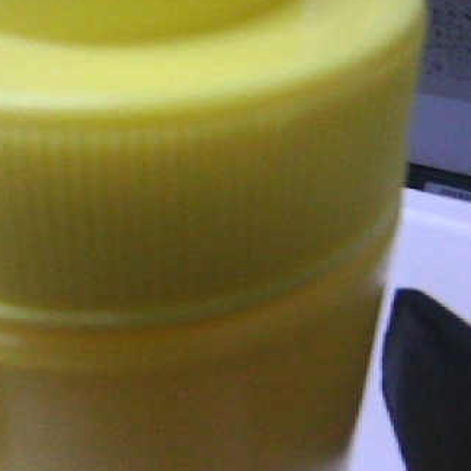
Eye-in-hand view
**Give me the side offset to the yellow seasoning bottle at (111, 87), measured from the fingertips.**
It's 6 millimetres left.

